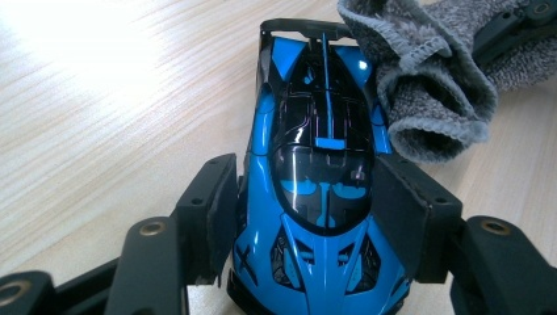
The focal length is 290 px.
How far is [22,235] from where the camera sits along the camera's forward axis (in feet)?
0.384

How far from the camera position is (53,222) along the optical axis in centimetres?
12.1

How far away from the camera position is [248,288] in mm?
98

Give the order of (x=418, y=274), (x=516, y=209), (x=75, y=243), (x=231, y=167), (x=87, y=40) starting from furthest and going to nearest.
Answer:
(x=87, y=40) → (x=516, y=209) → (x=75, y=243) → (x=231, y=167) → (x=418, y=274)

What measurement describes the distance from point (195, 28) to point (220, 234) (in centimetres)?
17.7

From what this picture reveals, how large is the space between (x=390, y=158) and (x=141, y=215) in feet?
0.345

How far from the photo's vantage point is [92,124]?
151 mm

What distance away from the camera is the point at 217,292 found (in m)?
0.105

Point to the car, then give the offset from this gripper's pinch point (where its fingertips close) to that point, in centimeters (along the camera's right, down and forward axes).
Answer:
(322, 163), offset (0.5, -0.6, -1.9)

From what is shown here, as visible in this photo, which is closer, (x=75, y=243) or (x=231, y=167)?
(x=231, y=167)

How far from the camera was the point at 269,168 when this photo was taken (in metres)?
0.096

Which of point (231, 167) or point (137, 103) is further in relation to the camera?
point (137, 103)

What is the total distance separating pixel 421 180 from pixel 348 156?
2.5 centimetres

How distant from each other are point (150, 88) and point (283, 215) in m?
0.118

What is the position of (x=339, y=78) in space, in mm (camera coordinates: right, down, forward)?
(26, -34, 121)

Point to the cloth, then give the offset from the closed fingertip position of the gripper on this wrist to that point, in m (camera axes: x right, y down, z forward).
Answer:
(435, 85), offset (0.059, -0.039, 0.011)

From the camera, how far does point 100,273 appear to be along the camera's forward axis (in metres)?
0.061

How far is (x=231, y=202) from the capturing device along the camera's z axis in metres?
0.089

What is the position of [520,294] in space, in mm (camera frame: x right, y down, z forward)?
(40, 23, 47)
